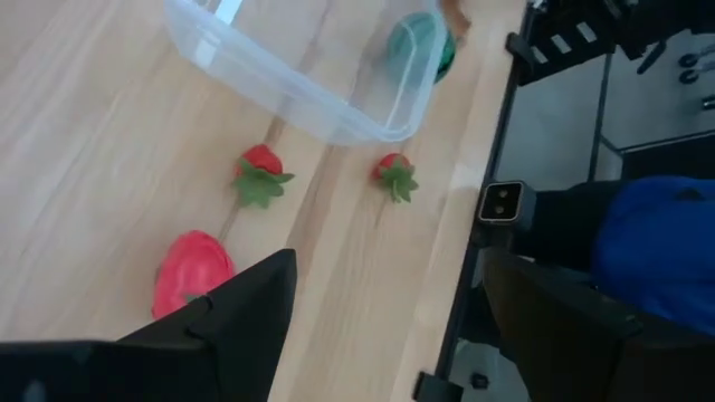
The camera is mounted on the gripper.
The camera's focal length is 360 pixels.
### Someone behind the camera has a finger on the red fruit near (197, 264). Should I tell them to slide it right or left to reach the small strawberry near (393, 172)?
right

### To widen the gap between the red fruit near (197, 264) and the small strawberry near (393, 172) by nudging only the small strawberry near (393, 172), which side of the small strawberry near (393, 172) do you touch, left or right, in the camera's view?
left

